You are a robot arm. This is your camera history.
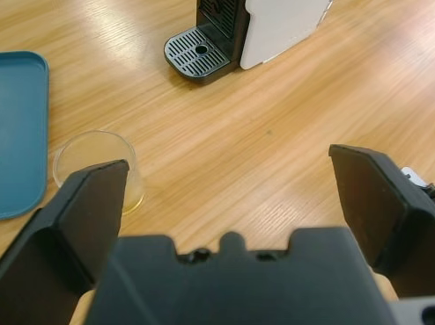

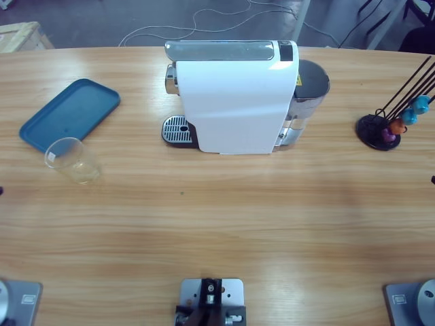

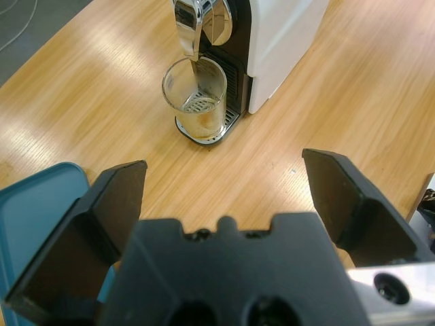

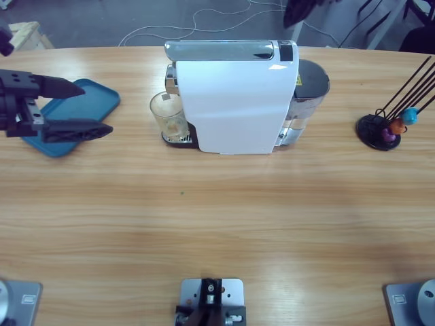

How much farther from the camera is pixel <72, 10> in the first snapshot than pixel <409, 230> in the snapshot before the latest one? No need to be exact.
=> 38 cm
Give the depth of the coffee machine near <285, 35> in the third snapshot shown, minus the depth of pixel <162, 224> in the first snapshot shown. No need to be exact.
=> -10 cm
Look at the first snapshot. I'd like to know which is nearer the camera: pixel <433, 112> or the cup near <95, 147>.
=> the cup near <95, 147>
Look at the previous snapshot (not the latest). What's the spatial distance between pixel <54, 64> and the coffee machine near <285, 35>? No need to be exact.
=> 41 cm
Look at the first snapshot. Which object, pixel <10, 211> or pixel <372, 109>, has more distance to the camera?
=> pixel <372, 109>
